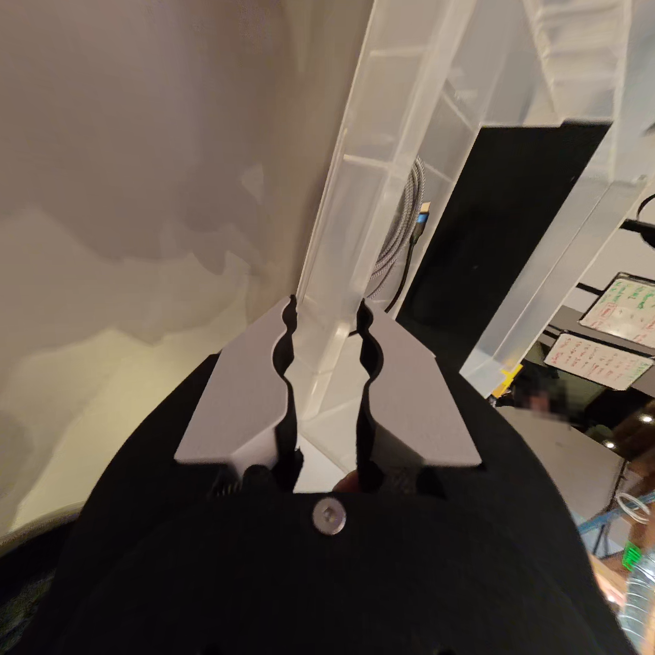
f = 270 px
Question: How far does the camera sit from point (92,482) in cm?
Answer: 14.3 cm

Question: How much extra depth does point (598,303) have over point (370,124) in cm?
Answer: 99.6 cm

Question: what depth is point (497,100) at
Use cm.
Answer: 19.6 cm

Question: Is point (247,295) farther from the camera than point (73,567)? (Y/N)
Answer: Y

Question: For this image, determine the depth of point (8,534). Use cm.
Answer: 12.6 cm

